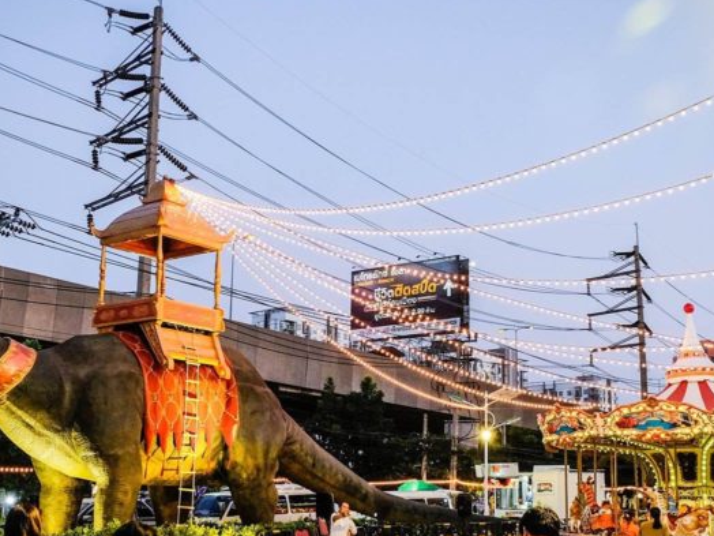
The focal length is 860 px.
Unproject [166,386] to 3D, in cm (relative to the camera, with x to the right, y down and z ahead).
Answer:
(-276, 173, 1239)

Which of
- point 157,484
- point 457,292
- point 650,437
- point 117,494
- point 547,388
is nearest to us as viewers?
point 117,494

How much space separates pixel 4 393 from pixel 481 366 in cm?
4878

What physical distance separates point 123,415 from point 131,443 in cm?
42

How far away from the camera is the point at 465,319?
49.8 m

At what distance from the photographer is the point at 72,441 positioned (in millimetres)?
11369

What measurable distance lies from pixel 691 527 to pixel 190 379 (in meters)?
12.9

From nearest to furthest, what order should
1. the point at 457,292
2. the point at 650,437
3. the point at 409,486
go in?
1. the point at 650,437
2. the point at 409,486
3. the point at 457,292

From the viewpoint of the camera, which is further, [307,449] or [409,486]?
[409,486]

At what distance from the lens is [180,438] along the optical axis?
40.9ft

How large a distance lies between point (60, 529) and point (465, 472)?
3539 centimetres

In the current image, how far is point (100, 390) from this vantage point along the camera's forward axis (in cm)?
1167

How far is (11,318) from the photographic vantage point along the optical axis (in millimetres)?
28972

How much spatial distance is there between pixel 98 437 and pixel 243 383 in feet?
10.1

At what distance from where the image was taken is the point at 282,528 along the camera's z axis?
1675cm

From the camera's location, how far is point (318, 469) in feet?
50.3

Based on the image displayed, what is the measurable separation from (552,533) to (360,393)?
107ft

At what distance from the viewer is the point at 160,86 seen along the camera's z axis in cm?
2027

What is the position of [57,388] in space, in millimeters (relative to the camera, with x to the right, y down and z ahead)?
(-3971, 1600, 11325)

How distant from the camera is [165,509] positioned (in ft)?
47.9

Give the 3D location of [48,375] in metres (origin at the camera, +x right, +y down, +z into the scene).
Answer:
(-4.10, 1.44, 11.33)

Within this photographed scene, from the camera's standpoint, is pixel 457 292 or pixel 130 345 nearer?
pixel 130 345

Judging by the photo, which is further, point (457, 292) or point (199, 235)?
point (457, 292)
